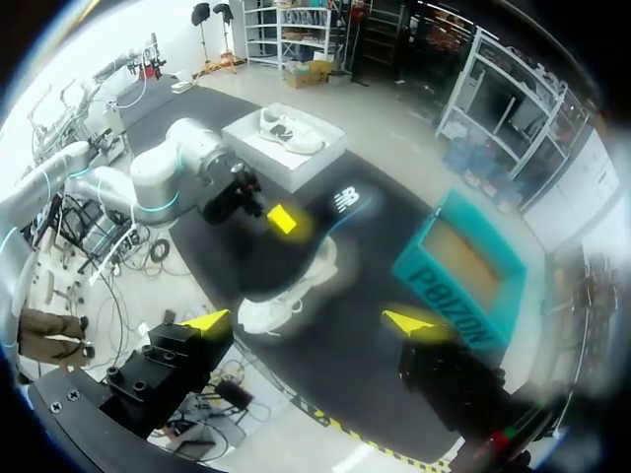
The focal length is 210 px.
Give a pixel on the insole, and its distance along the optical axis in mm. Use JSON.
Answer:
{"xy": [343, 205], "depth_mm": 317}

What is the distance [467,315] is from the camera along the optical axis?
0.38 metres

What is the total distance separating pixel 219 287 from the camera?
0.50m

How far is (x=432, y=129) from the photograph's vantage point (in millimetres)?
2312

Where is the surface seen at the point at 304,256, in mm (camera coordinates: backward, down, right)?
(-286, 24, -7)

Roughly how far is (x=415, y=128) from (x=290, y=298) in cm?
286.5

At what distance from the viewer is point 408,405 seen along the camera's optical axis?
1.202ft

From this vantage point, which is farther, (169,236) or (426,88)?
(426,88)

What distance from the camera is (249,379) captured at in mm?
905

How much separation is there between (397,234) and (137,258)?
6.045 feet

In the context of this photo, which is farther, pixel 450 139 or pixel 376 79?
pixel 376 79

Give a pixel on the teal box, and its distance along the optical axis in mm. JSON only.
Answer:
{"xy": [458, 258], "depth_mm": 553}

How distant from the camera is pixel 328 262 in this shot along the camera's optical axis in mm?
472

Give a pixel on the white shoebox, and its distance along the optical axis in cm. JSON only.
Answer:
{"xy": [286, 148], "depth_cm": 72.9}

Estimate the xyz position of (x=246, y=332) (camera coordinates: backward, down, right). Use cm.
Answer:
(-45.5, 22.7, -15.1)

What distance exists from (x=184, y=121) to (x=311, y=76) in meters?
3.16

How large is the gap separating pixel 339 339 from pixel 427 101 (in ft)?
13.85

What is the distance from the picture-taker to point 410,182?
1.78 meters

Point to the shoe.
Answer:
[285, 298]

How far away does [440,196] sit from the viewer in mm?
1720
